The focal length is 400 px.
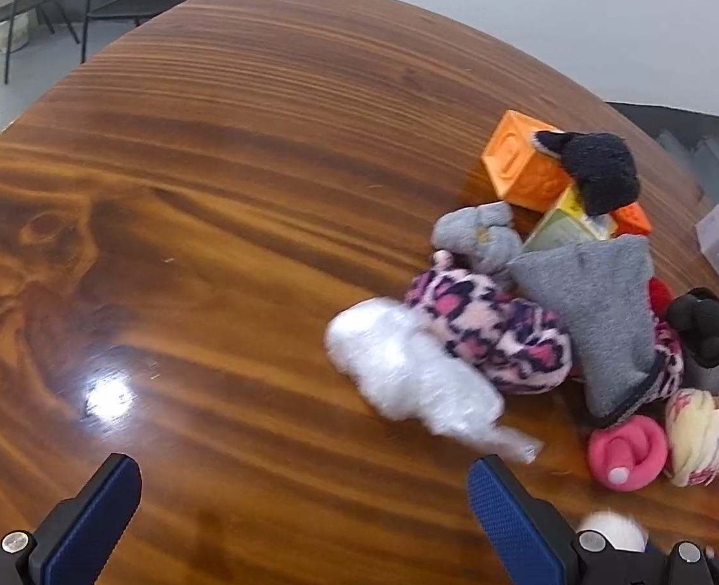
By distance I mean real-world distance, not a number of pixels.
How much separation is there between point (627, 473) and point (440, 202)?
0.656 ft

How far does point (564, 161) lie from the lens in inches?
8.91

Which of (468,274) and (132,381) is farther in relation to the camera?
(468,274)

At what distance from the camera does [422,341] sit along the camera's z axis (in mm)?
156

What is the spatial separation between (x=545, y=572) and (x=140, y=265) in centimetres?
20.7

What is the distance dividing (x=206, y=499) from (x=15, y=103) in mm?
2115

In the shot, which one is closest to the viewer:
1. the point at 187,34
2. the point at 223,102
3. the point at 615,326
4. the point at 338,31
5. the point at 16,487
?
the point at 16,487

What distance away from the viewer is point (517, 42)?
150.1 cm

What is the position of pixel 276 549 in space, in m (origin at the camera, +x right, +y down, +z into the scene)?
(-0.030, 0.101, 0.131)

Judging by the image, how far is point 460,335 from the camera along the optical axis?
0.166 m

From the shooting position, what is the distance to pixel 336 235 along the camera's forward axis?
222 millimetres

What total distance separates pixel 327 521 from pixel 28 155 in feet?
1.011

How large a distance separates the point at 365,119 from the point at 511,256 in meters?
0.167

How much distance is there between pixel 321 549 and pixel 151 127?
11.05 inches

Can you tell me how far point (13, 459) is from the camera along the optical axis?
0.114m

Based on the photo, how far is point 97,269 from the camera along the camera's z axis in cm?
17.3

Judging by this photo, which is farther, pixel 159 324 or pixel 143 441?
pixel 159 324

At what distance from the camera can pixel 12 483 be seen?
0.108 m

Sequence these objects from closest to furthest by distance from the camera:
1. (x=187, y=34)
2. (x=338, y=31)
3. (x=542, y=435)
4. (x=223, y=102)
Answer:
1. (x=542, y=435)
2. (x=223, y=102)
3. (x=187, y=34)
4. (x=338, y=31)

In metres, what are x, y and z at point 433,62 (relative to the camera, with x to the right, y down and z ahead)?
(0.093, -0.268, 0.403)

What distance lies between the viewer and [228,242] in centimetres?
20.1

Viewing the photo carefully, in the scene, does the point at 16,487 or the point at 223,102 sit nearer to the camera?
the point at 16,487

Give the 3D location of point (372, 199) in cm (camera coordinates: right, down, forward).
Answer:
(0.9, -5.8, 24.5)
